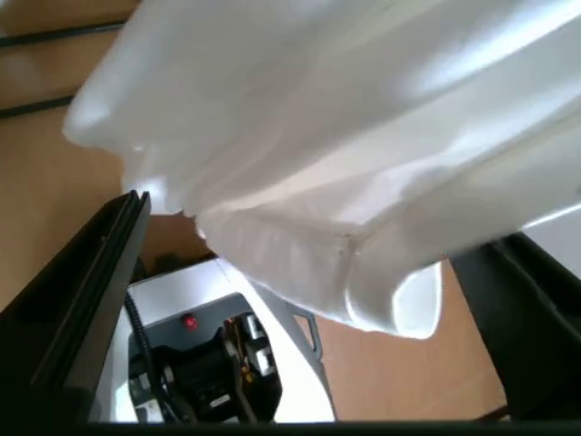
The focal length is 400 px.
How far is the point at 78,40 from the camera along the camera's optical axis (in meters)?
0.990

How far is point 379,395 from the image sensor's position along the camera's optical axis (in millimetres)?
1427

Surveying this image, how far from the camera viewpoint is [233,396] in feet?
2.957

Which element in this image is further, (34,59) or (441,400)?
(441,400)

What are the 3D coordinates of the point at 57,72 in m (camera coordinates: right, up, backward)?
(-0.600, 0.376, -0.973)

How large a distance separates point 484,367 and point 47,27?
1.882m

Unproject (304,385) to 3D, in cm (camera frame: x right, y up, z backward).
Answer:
(3.3, -42.7, -101.2)

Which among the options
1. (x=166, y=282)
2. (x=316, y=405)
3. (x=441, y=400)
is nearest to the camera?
(x=166, y=282)

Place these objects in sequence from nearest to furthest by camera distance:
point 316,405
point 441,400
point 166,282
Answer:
point 166,282, point 316,405, point 441,400

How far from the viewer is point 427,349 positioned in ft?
4.962

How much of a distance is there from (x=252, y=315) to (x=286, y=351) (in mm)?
127

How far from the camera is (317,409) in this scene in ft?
3.347

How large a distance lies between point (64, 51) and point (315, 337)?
992 millimetres

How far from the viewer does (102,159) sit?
1.018 metres

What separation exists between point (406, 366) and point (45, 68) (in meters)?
1.484

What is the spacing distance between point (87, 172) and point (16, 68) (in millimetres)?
302

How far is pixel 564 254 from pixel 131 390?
132.5 centimetres

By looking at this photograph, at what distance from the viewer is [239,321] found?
96.8 centimetres

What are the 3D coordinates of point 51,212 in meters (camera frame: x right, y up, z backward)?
(-0.615, 0.014, -0.972)

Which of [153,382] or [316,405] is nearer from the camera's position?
[153,382]

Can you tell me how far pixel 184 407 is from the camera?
0.871 meters

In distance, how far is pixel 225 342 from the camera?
951 mm
